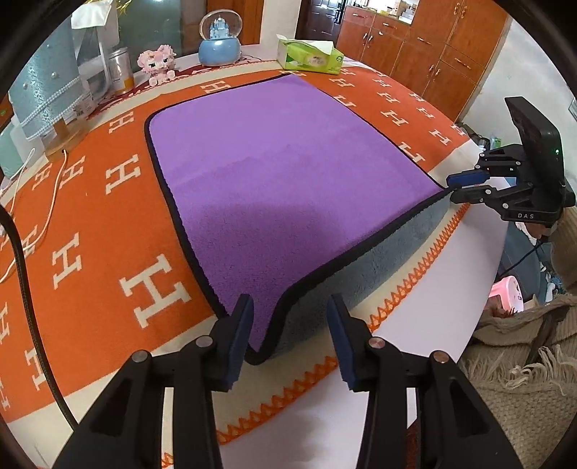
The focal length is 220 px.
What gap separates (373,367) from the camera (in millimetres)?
65

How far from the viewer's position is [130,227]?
0.526 ft

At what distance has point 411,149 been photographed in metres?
0.279

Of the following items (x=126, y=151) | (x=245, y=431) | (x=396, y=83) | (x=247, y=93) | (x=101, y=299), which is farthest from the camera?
(x=396, y=83)

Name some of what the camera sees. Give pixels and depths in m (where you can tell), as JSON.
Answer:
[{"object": "lamp", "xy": [47, 94]}, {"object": "green tissue box", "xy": [309, 58], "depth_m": 0.348}, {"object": "pink toy", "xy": [156, 65]}, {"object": "snow globe", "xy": [220, 39]}, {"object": "orange blanket", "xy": [90, 224]}, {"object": "white cable", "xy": [54, 196]}]

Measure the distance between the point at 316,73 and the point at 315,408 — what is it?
22.34 inches

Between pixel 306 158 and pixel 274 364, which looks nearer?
pixel 274 364

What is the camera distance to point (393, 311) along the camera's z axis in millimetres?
158

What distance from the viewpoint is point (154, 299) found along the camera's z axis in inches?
5.41

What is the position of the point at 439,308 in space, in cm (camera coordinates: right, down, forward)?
(14.2, 5.9, 16.4)

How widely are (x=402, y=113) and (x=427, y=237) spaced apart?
31.9cm

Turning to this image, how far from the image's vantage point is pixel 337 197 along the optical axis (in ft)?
0.653

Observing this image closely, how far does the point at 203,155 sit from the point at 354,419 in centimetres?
26.9

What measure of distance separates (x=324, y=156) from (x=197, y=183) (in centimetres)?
13.5

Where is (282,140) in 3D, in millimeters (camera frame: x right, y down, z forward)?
(-6, -117, 229)

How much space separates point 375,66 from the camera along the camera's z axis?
140.5cm

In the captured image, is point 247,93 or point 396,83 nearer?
point 247,93

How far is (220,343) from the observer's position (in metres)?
0.075
